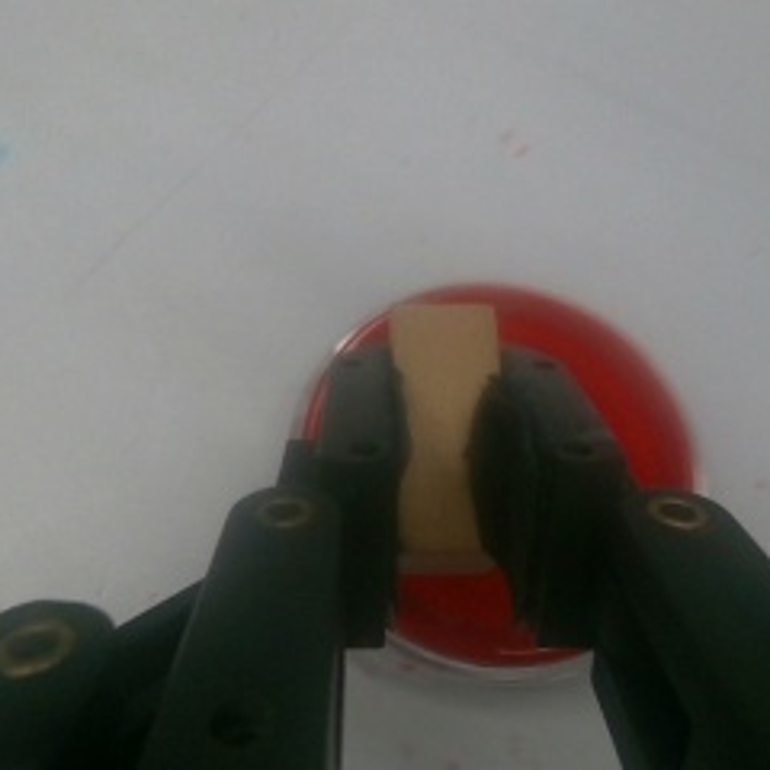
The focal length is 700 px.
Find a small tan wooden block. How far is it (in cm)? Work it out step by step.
Location: (444, 335)
Endpoints: (445, 306), (445, 569)
Size in the image = 569 − 306 = 263 px
Actual size ≈ 3.6 cm
Depth = focal length × actual size / size in the image = 700 × 3.6 / 263 = 9.6 cm
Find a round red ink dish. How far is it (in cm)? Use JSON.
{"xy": [457, 633], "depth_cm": 11.8}
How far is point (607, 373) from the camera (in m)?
0.141
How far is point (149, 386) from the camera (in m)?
0.154
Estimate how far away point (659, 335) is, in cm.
16.3
